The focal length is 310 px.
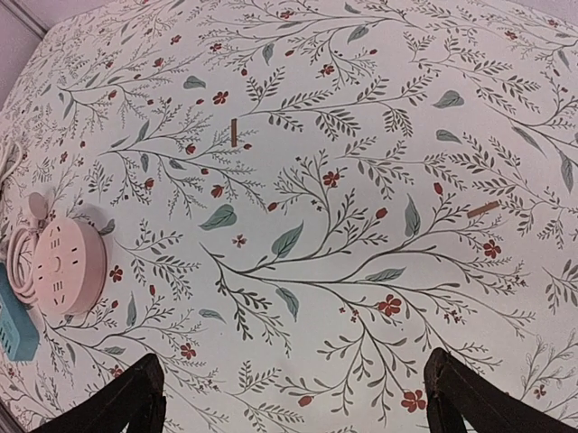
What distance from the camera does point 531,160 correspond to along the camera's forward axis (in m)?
0.207

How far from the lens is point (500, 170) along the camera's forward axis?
212 millimetres

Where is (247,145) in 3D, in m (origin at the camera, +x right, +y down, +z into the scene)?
(-0.038, -0.061, 0.264)

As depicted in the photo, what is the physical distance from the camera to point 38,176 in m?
0.333

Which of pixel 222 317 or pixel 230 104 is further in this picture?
pixel 230 104

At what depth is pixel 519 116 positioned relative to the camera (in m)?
0.218

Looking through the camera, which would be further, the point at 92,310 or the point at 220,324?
the point at 92,310

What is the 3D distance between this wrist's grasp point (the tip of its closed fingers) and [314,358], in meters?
0.125

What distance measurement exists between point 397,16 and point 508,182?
0.689ft

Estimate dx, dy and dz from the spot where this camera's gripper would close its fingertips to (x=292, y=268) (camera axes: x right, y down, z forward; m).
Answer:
(0.000, -0.013, 0.135)

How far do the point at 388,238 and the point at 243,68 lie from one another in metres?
0.221

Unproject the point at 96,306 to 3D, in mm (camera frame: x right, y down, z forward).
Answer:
(-194, 91, 256)

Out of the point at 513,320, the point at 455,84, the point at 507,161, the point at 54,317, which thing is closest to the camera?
the point at 513,320

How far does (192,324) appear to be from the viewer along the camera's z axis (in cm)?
23.2

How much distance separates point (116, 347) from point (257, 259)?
165 millimetres

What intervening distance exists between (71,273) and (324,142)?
0.263m

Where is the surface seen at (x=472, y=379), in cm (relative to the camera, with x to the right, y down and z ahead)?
(5.1, 4.6, 6.7)

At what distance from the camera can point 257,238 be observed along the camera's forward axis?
0.240m

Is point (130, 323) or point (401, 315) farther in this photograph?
point (130, 323)

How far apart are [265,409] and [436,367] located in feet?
0.547

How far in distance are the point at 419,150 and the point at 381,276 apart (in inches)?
4.17

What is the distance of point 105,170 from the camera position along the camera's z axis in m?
0.298

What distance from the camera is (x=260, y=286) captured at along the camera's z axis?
0.752 feet

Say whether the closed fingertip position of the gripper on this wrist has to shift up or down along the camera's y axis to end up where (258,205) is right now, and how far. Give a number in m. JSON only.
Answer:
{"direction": "up", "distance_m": 0.060}

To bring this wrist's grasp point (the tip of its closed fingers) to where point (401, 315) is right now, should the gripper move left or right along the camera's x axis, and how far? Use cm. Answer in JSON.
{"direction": "right", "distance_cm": 7.8}

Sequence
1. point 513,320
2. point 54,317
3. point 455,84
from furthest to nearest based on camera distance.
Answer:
point 54,317 > point 455,84 > point 513,320

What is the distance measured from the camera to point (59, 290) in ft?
0.778
